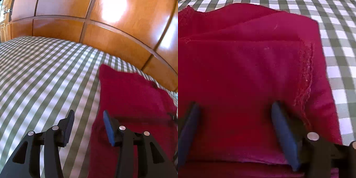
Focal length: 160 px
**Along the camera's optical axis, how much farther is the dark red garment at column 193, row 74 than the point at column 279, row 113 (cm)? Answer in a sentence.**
Depth-wise, the dark red garment at column 193, row 74 exceeds the point at column 279, row 113 by 2 centimeters.

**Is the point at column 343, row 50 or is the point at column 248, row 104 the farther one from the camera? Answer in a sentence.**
When the point at column 343, row 50 and the point at column 248, row 104 are compared by camera distance, the farther is the point at column 343, row 50.

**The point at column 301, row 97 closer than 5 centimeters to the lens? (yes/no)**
no

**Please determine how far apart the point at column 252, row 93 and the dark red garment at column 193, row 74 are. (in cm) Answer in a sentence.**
The actual distance between the point at column 252, row 93 and the dark red garment at column 193, row 74 is close to 5 centimeters.

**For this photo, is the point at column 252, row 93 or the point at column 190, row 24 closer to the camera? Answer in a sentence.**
Depth-wise, of the point at column 252, row 93 and the point at column 190, row 24, the nearer is the point at column 252, row 93.

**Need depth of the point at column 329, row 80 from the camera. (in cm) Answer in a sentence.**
From the viewpoint of this photo, the point at column 329, row 80 is 15 centimeters away.

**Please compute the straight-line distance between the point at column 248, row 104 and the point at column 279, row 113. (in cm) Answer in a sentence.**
As the crow flies, the point at column 248, row 104 to the point at column 279, row 113 is 3 centimeters.

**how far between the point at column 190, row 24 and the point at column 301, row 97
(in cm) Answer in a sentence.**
The point at column 190, row 24 and the point at column 301, row 97 are 15 centimeters apart.

